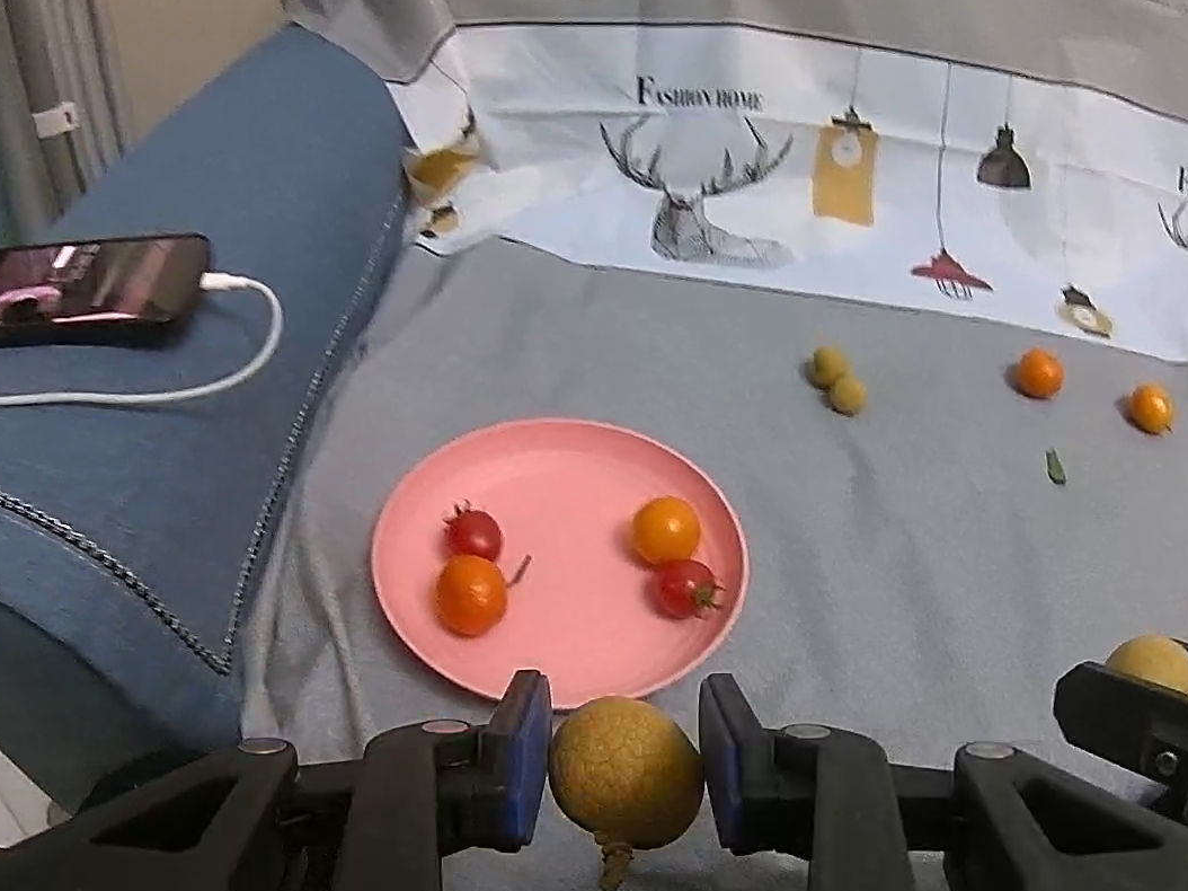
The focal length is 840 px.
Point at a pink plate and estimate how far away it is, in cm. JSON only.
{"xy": [567, 485], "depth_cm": 49.3}
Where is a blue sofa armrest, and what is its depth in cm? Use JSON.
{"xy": [65, 567], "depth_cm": 26.5}
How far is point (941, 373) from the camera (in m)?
0.62
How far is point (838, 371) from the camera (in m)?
0.58
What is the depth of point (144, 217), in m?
0.41
